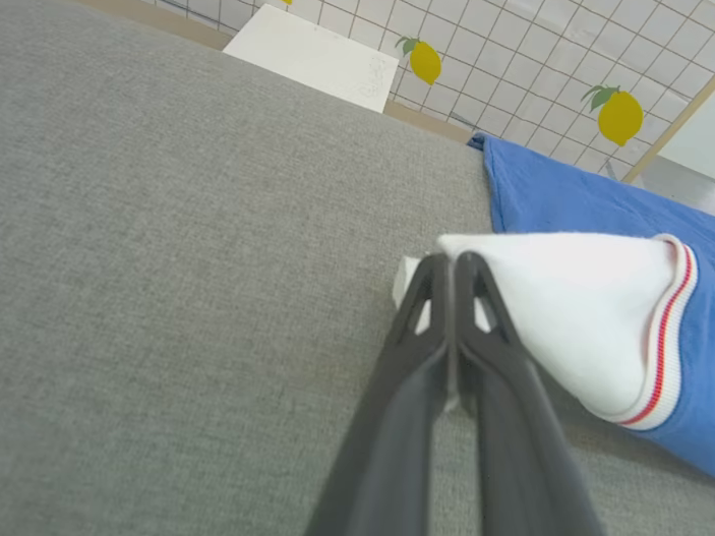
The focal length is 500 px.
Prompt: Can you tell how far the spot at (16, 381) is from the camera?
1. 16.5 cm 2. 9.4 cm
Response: 1.

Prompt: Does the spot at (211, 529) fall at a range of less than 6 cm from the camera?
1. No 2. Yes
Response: 1.

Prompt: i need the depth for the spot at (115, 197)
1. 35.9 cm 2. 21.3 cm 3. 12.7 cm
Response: 2.

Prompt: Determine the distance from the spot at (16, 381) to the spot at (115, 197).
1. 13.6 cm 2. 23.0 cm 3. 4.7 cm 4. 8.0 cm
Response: 4.

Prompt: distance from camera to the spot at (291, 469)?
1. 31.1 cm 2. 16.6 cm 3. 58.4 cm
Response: 2.

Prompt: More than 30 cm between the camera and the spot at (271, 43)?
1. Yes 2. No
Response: 1.

